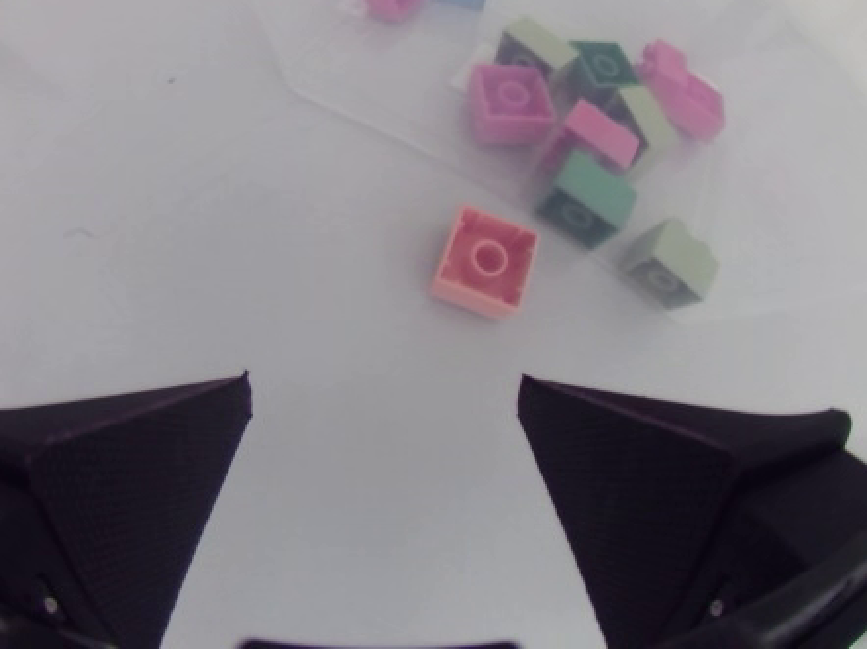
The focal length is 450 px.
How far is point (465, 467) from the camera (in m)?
0.154
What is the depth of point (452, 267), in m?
0.158
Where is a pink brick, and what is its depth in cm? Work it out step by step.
Position in the image: (489, 255)
Edges: (445, 249), (526, 279)
Span in the image = √((526 − 445)² + (279 − 249)²) = 86 px
True span ≈ 3.1 cm
Depth = focal length × true span / span in the image = 450 × 3.1 / 86 = 16.2 cm
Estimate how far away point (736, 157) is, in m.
0.207
